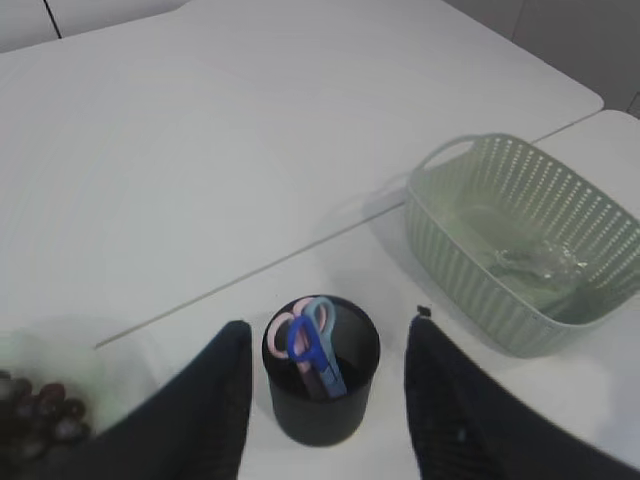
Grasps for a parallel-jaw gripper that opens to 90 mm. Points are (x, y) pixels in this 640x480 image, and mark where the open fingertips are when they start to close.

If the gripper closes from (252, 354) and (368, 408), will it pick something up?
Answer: Yes

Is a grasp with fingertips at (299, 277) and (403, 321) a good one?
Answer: No

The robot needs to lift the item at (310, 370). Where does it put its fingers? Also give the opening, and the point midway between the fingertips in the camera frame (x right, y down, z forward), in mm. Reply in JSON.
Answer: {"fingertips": [[258, 350], [383, 357]], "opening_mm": 90, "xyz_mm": [0, 94, 356]}

